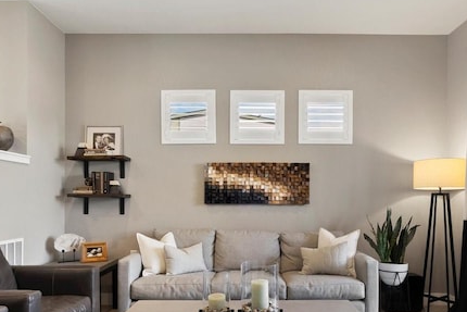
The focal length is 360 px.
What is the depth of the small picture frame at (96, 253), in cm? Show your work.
Edge pixels: (81, 252), (107, 252)
Physical size ≈ 26.5 cm
Apparent size = 107 - 81 = 26 px
Depth = focal length · physical size / apparent size = 360 · 26.5 / 26 = 366.9 cm
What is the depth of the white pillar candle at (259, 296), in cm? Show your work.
Edge pixels: (260, 278), (260, 310)
Physical size ≈ 17.9 cm
Apparent size = 310 - 278 = 32 px
Depth = focal length · physical size / apparent size = 360 · 17.9 / 32 = 201.4 cm
